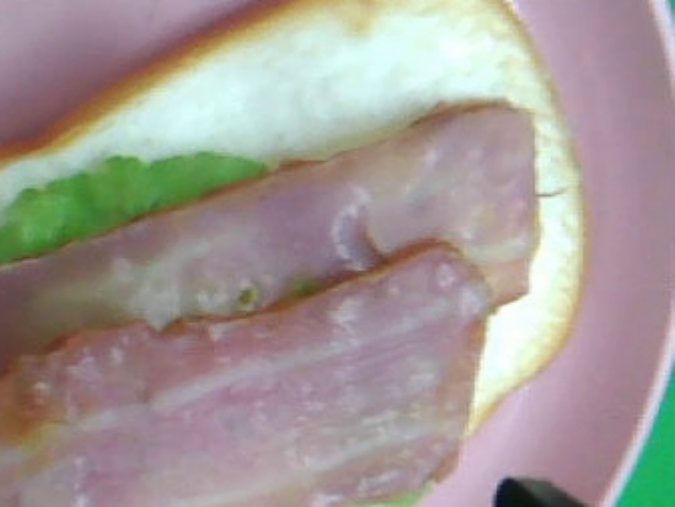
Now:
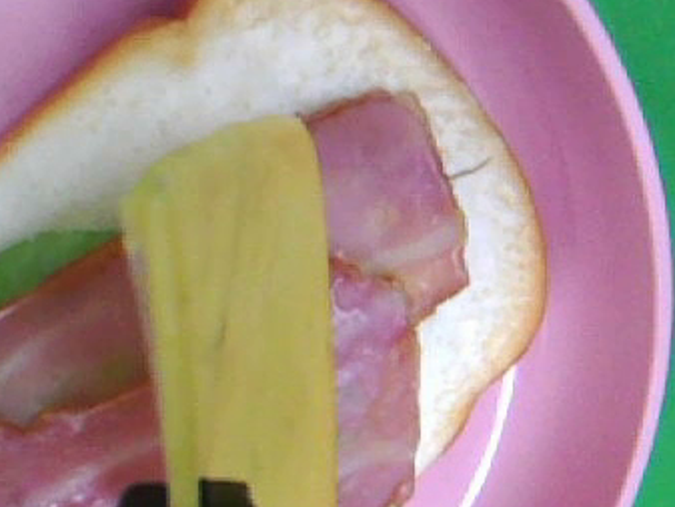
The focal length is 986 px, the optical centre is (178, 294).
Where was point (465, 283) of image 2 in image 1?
[524, 292]
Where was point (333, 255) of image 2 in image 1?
[442, 237]
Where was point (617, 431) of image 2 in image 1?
[607, 452]
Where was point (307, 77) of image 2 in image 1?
[452, 72]
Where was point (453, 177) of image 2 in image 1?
[539, 196]
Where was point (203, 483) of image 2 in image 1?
moved
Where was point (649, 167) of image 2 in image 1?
out of view
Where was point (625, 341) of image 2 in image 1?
[630, 373]
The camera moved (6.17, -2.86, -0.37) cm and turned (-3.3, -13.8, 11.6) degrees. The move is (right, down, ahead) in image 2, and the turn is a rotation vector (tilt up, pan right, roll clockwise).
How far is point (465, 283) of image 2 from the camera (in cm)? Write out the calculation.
Same point in image 1: (524, 292)
Lens distortion: small
With the camera's turn undone = (524, 292) rotated by (3.3, 13.8, -11.6) degrees = (807, 127)
Disparity in x = 807 - 465 = 342 px
Pixels from centre = 807 - 178 = 629 px
Depth = (focal length * move right - pixels from centre * move ahead) / disparity = (986 * 6.17 - 629 * (-0.37)) / 342 = (6083.62 - (-232.73)) / 342 = 6316.35 / 342 = 18.5 cm
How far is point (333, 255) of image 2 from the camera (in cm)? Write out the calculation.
Same point in image 1: (442, 237)
Lens distortion: small
With the camera's turn undone = (442, 237) rotated by (3.3, 13.8, -11.6) degrees = (695, 88)
Disparity in x = 695 - 333 = 362 px
Pixels from centre = 695 - 178 = 517 px
Depth = (focal length * move right - pixels from centre * move ahead) / disparity = (986 * 6.17 - 517 * (-0.37)) / 362 = (6083.62 - (-191.29)) / 362 = 6274.91 / 362 = 17.3 cm
